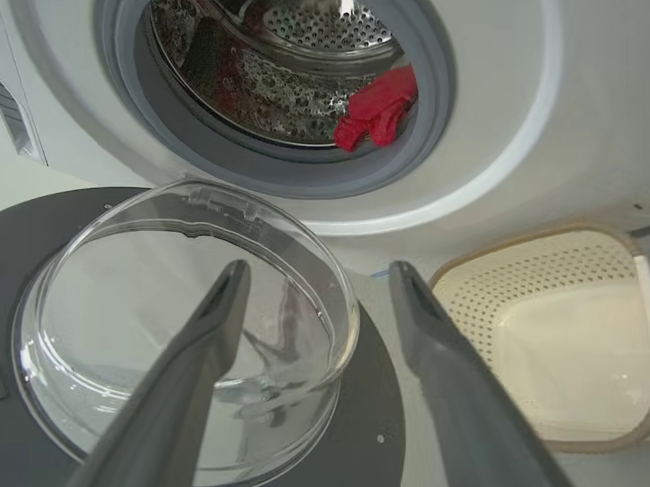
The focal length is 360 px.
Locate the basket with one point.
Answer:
(647, 414)

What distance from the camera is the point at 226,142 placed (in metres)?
0.477

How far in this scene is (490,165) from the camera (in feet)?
1.168

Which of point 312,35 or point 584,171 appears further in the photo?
point 312,35

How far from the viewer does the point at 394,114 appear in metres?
0.394

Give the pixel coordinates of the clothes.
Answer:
(379, 112)

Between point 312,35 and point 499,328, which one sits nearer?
point 499,328

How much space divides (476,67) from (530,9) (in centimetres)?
4.9

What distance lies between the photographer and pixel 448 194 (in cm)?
40.3

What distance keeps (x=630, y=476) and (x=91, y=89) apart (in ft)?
2.246

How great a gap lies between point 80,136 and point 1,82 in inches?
3.47

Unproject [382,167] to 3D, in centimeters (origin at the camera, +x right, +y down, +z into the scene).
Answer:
(6.1, -8.2, 39.3)

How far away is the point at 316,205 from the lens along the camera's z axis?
483mm

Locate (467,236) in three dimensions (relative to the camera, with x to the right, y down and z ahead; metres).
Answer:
(0.173, -0.009, 0.445)

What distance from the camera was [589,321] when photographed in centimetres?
43.4

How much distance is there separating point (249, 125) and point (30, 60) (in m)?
0.262

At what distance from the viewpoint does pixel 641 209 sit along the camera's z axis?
35.8cm

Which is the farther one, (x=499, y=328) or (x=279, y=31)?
(x=279, y=31)

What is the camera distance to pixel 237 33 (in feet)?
2.151
